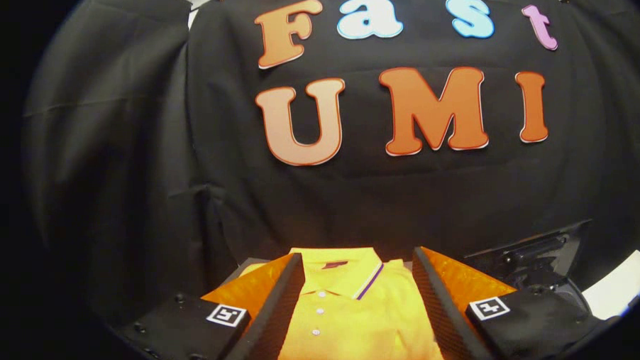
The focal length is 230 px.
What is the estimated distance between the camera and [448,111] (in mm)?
645

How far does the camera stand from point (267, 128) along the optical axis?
798 millimetres

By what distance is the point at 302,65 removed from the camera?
27.95 inches

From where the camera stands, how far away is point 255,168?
860mm

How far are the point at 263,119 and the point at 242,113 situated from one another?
0.10 metres

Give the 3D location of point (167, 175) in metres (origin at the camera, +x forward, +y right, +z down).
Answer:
(0.709, -0.572, 0.002)

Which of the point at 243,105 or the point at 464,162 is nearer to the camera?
the point at 464,162

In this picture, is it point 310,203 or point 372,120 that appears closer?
point 372,120

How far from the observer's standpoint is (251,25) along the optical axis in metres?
0.70

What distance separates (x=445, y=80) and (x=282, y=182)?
723 millimetres

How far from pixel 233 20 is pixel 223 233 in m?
1.04

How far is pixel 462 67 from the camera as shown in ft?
1.93

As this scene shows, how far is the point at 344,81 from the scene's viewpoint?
27.34 inches

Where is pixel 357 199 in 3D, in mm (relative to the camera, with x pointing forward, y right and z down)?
(807, 131, 83)

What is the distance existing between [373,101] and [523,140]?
0.62 meters

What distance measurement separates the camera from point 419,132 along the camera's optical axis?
2.266 ft

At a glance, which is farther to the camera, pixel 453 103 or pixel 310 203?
pixel 310 203

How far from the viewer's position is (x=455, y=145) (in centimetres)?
67.5

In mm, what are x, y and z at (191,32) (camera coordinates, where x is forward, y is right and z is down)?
(732, -679, -768)

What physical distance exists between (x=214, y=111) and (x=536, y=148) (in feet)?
4.30

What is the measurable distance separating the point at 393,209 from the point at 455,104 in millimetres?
482
